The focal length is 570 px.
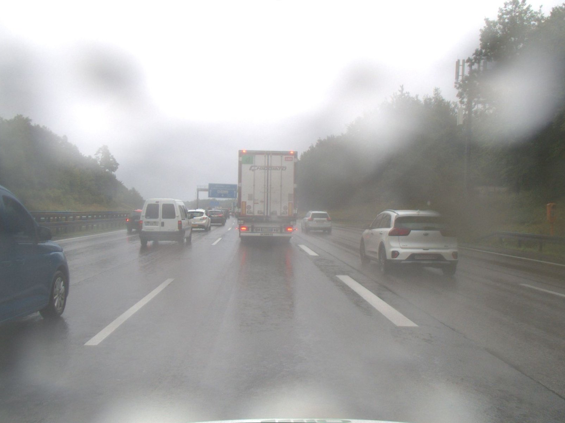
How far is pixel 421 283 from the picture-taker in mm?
12570

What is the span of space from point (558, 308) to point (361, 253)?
4.61 m

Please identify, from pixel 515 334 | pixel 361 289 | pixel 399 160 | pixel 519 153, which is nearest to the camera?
pixel 515 334

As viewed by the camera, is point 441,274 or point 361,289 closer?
point 361,289

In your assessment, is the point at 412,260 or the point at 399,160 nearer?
the point at 412,260

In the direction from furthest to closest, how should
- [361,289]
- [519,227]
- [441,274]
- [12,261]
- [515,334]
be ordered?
[519,227]
[441,274]
[361,289]
[515,334]
[12,261]

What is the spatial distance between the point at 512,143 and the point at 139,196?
2397 centimetres

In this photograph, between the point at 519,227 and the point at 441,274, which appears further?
the point at 519,227

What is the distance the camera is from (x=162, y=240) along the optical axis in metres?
23.3

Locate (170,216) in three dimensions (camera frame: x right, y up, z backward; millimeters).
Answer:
(-4508, -207, -22868)

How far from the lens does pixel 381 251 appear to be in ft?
41.9

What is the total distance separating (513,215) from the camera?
33.9m

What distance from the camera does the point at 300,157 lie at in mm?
24868

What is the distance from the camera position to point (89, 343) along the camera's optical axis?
6352mm

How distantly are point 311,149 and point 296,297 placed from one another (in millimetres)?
6145

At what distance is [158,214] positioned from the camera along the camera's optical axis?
74.9 ft

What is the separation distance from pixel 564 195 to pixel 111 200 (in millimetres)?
27536

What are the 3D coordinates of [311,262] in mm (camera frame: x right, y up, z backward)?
(1248, -2129, -24863)

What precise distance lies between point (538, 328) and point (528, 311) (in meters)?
1.21

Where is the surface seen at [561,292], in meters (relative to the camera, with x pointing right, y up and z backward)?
(5.49, -1.51, -11.29)

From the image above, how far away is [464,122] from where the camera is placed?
7077 centimetres

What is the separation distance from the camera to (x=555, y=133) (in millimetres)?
34981

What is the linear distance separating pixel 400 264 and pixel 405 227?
2.58 feet
